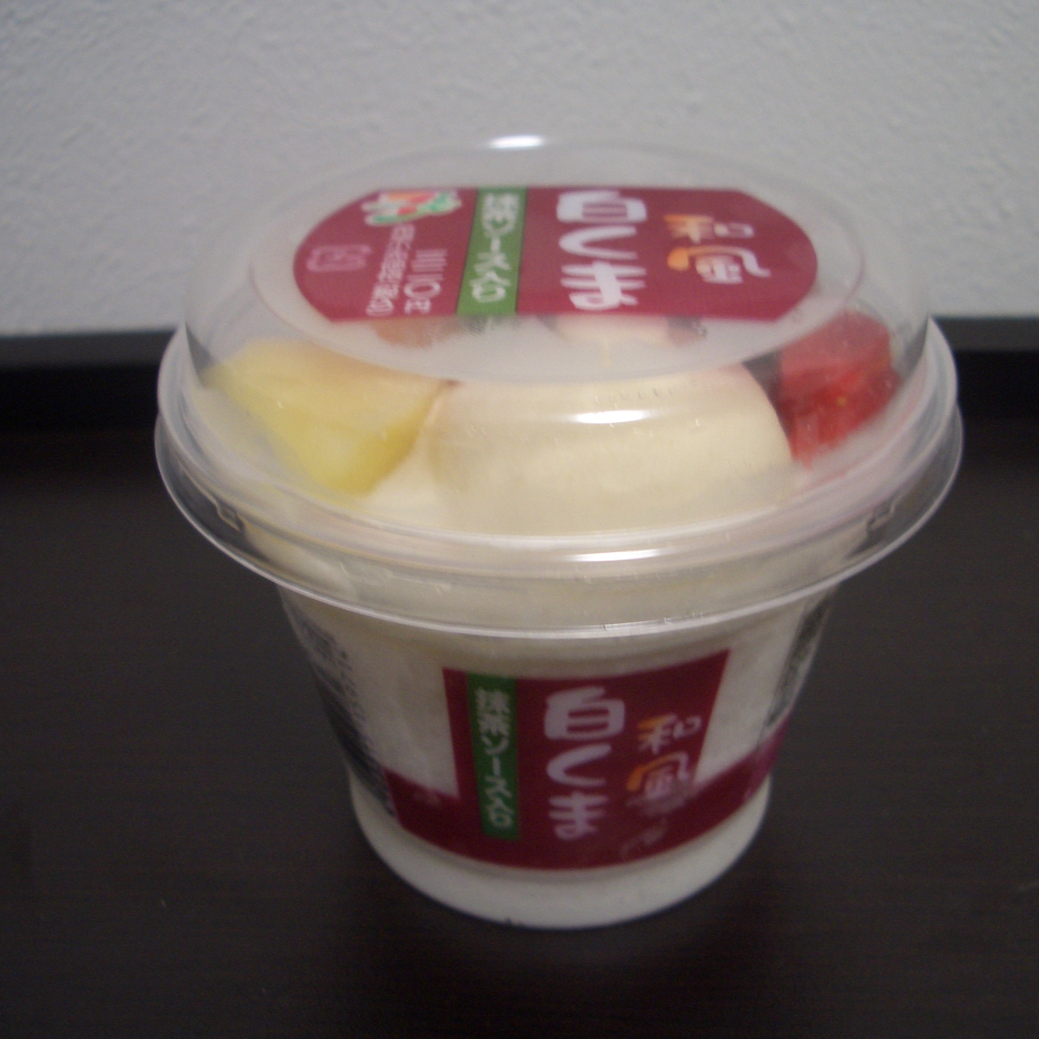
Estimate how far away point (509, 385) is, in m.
0.173
